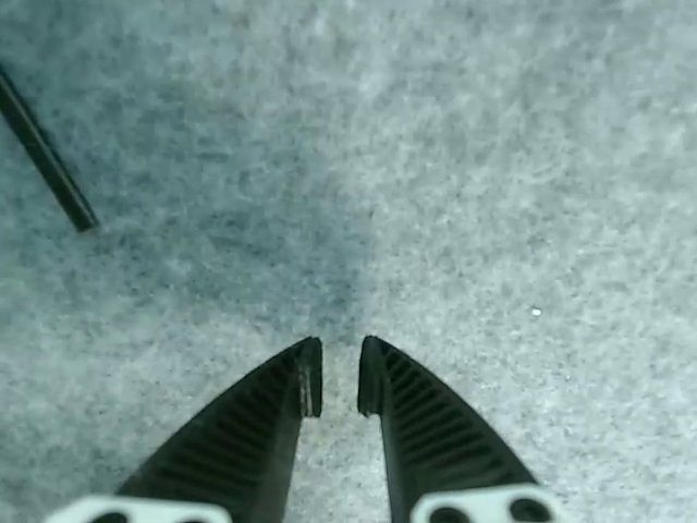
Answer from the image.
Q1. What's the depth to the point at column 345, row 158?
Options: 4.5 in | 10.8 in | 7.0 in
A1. 4.5 in

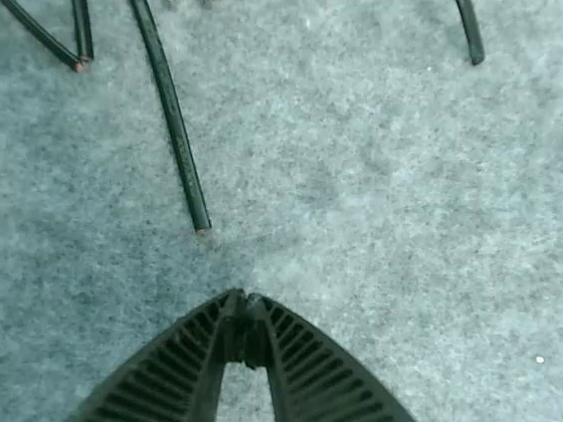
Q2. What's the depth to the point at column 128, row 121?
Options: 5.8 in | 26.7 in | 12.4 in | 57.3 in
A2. 5.8 in

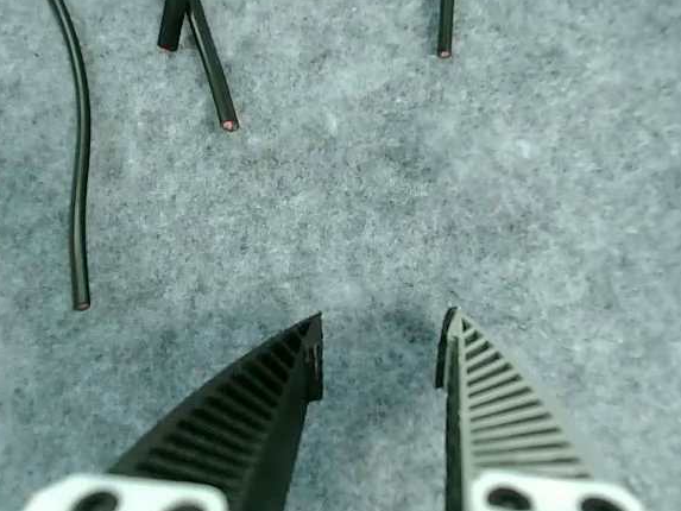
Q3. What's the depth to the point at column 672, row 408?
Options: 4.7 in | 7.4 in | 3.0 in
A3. 4.7 in

